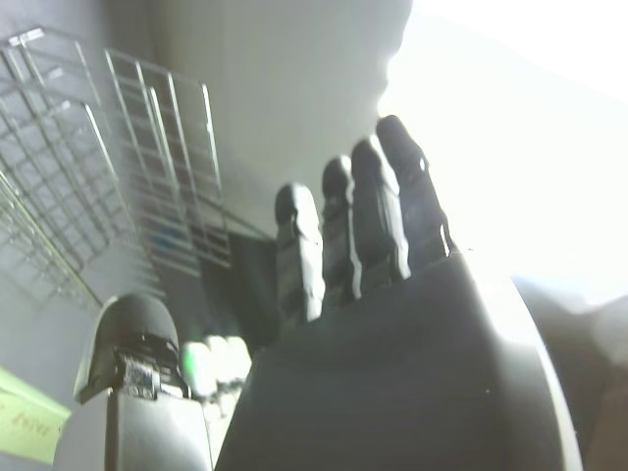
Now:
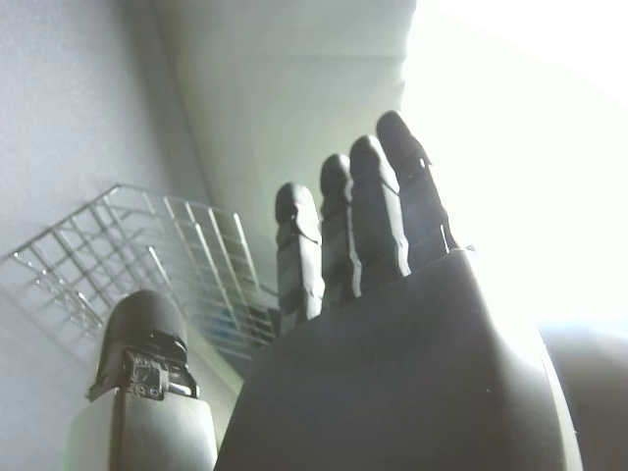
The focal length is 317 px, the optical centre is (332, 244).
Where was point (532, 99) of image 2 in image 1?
[551, 28]
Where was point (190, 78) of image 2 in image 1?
out of view
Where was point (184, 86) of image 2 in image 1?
out of view
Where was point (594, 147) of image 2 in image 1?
[590, 98]
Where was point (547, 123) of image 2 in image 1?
[556, 60]
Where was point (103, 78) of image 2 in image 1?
out of view
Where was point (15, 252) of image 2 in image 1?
out of view
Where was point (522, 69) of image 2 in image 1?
out of view
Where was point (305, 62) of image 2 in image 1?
out of view
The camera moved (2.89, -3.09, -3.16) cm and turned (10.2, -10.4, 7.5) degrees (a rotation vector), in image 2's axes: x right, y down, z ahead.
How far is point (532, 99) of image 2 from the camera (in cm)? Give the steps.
Same point in image 1: (551, 28)
Lens distortion: small
Corrected for the turn = (551, 28) rotated by (-10.2, 10.4, -7.5) degrees = (587, 49)
Shift in x = 587 − 532 = 55 px
Pixels from centre = 587 − 332 = 255 px
Depth = (focal length × move right − pixels from centre × move ahead) ÷ shift = (317 × 2.89 − 255 × (-3.16)) ÷ 55 = (916.13 − (-805.8)) ÷ 55 = 1721.93 ÷ 55 = 31.3 cm
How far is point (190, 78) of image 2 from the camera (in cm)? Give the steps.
Same point in image 1: out of view, so can't triangulate
Estimated depth ≈ 35.8 cm
